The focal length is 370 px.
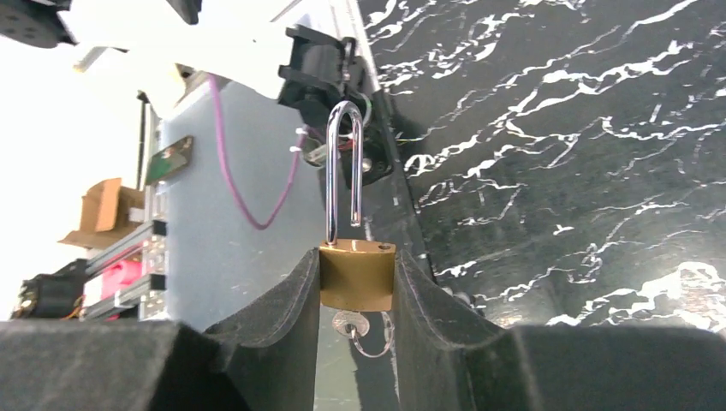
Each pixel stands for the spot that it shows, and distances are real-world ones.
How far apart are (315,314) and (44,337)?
0.226ft

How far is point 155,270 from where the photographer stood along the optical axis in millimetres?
654

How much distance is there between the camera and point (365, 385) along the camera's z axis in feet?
1.281

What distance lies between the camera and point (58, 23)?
0.301 m

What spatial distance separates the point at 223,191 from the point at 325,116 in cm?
26.8

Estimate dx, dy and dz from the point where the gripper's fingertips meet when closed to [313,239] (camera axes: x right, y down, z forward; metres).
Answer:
(-0.055, 0.020, 0.317)

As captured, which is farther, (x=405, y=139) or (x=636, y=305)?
(x=405, y=139)

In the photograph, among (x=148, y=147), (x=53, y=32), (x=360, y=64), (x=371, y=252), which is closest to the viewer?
(x=371, y=252)

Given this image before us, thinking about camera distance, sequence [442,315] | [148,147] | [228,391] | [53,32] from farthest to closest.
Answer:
[148,147]
[53,32]
[442,315]
[228,391]

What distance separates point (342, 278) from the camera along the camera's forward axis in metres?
0.141

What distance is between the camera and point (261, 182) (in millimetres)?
540

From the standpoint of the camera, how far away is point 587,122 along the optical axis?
0.321m

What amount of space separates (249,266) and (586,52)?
1.527 feet

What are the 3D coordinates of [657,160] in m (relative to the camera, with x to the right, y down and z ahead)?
(0.231, -0.038, 0.289)

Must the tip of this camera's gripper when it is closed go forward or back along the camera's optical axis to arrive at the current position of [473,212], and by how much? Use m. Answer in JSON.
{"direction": "forward", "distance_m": 0.213}

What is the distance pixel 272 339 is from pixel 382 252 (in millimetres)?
80

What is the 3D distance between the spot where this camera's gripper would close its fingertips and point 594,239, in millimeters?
251

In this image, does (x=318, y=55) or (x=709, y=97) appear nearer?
(x=709, y=97)

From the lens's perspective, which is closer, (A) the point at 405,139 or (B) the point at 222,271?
(A) the point at 405,139

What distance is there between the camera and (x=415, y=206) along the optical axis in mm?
398

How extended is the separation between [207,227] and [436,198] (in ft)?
1.273

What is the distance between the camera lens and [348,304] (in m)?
0.144

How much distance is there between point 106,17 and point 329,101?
20.3 centimetres

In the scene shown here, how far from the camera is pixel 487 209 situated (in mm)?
355

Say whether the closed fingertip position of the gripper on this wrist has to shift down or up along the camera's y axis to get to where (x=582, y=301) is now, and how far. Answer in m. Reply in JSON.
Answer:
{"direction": "down", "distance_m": 0.058}

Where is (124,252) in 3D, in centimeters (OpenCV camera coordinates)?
(-46.4, 8.3, 71.3)

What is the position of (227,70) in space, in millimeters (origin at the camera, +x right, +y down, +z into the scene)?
(-130, -132, 351)
